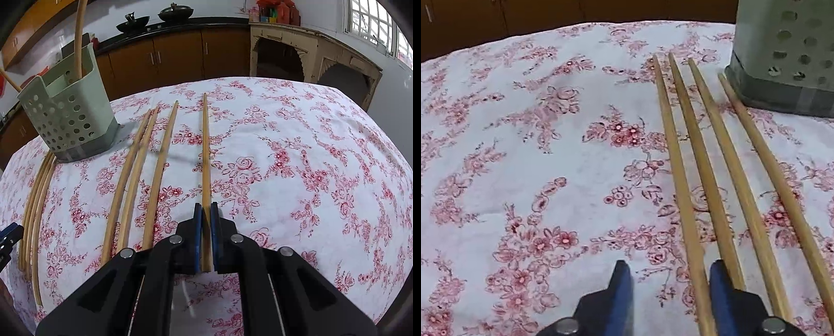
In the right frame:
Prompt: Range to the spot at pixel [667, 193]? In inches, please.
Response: approx. 6.2in

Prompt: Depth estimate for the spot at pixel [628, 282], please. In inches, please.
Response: approx. 4.4in

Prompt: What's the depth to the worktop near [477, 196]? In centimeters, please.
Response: approx. 16.6cm

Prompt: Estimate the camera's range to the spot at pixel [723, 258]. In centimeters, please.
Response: approx. 12.9cm

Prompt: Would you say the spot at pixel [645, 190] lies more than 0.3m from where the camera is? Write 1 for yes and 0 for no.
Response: 0

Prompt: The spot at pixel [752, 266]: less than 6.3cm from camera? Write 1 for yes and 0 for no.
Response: 0

